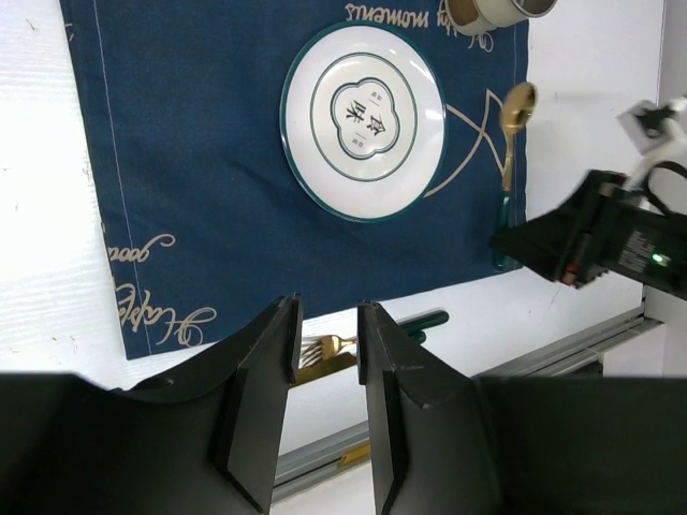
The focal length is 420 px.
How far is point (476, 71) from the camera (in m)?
0.46
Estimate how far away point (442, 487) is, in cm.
4.6
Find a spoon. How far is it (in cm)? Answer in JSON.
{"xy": [519, 106], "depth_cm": 39.2}
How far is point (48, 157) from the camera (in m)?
0.29
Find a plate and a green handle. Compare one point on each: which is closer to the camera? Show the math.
Plate: pixel (361, 112), depth ≈ 39.6 cm
Green handle: pixel (505, 211), depth ≈ 49.3 cm
Depths: 39.6 < 49.3
Closer to the camera: plate
